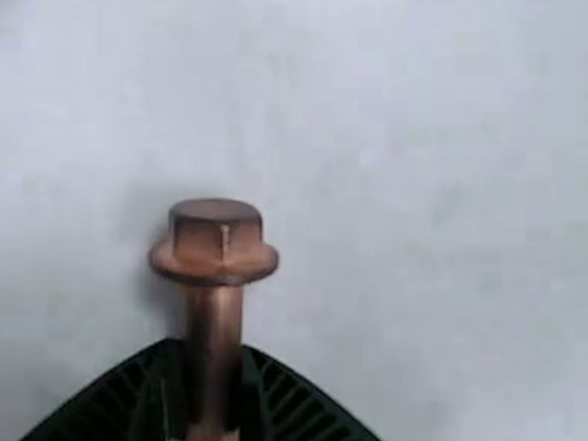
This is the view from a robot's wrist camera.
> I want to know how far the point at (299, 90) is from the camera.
5.2 inches
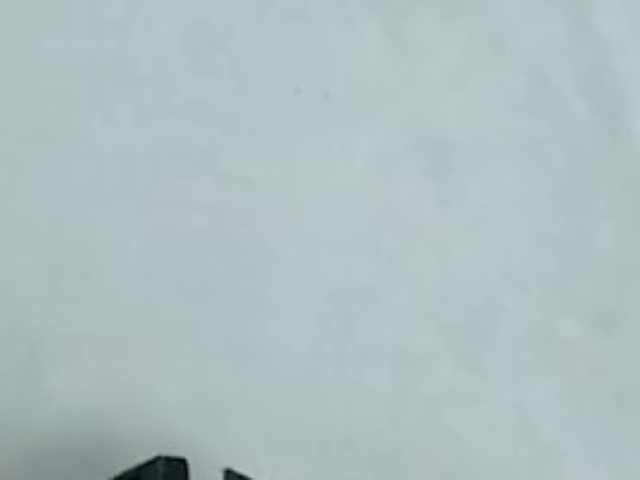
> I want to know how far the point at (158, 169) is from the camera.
5.7 inches
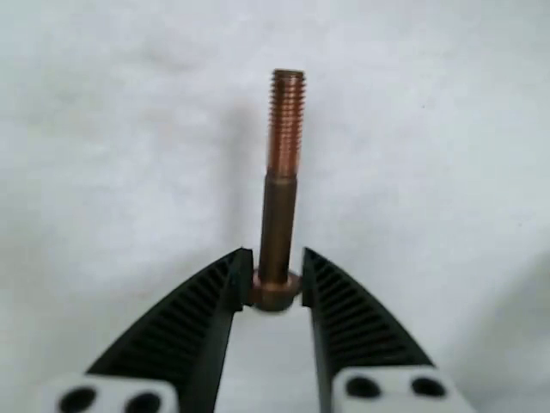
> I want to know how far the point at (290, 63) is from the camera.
5.1 inches
